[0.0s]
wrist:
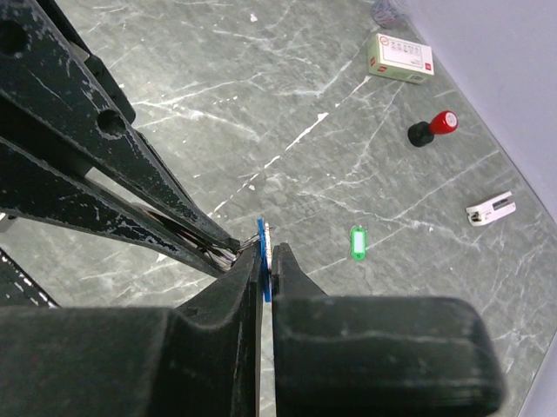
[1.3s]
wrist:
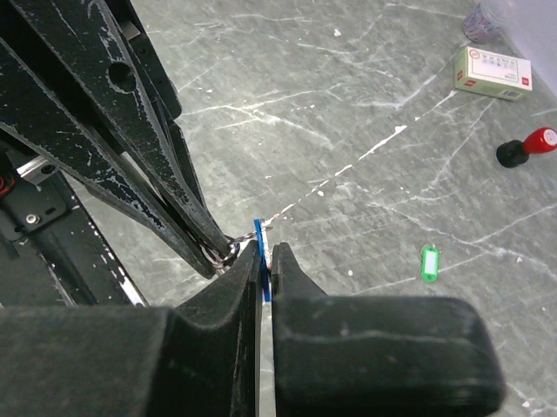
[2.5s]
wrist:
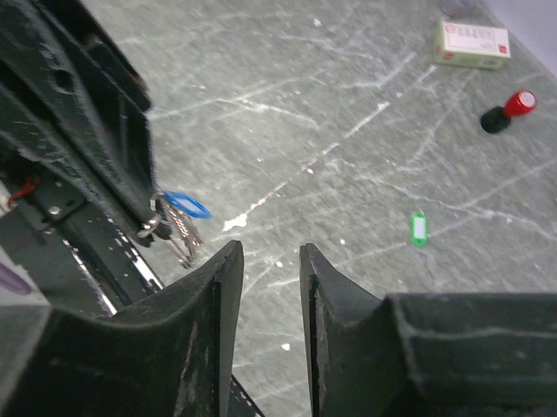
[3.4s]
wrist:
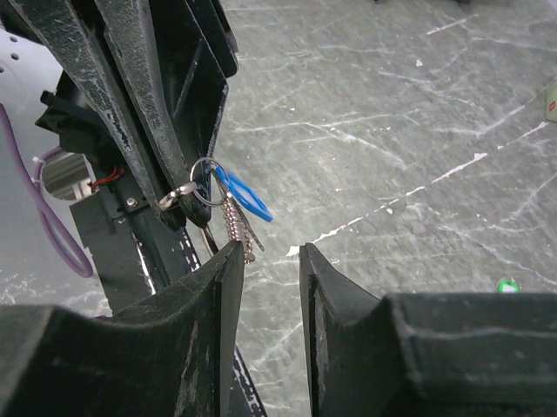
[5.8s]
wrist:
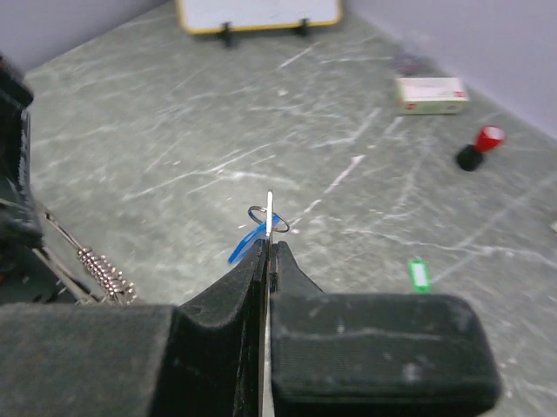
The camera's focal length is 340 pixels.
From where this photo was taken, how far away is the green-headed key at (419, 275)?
Roughly 46.2 centimetres.
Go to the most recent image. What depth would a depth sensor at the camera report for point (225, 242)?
Close to 46.4 centimetres.
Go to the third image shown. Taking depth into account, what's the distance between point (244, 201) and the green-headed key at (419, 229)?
My estimate is 25.5 centimetres.
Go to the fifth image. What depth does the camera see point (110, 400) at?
Somewhere near 2.9 centimetres.
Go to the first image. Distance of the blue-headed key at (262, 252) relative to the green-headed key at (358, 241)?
About 40.1 centimetres, straight-line.
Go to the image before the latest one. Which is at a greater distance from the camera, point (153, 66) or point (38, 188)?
Point (38, 188) lies farther out.
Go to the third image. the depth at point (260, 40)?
Close to 54.3 centimetres.
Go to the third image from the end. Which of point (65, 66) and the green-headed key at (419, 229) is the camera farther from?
The green-headed key at (419, 229) lies farther out.
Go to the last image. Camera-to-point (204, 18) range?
60.8 centimetres from the camera.
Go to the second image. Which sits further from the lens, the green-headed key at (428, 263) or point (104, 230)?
The green-headed key at (428, 263), I'd say.
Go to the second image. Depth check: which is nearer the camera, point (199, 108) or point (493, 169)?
Point (199, 108) is closer.
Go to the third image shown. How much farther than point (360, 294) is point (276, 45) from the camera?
45.7 centimetres behind.
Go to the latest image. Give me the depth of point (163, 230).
46.4 centimetres, roughly.
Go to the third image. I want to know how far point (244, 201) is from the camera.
Its depth is about 48.1 centimetres.
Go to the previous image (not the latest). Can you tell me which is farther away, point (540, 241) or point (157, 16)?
Point (540, 241) is farther.
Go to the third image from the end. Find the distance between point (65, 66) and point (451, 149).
53.3 centimetres
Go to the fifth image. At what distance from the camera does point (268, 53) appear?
Around 63.7 centimetres.
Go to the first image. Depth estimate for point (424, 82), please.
I'd estimate 62.3 centimetres.
